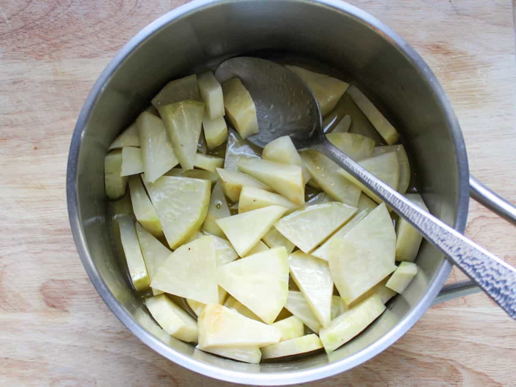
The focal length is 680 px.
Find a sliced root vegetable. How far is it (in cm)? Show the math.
Pixel: (363, 254)
Edge pixels: (341, 296), (387, 210)
Span in pixels = sqrt((387 - 341)^2 + (296 - 210)^2) = 98 px
Real span: about 4.3 cm
Distance = focal length * real span / span in pixels = 680 * 4.3 / 98 = 29.8 cm
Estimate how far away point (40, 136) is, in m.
0.31
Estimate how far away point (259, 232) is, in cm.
30.7
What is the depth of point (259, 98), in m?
0.33
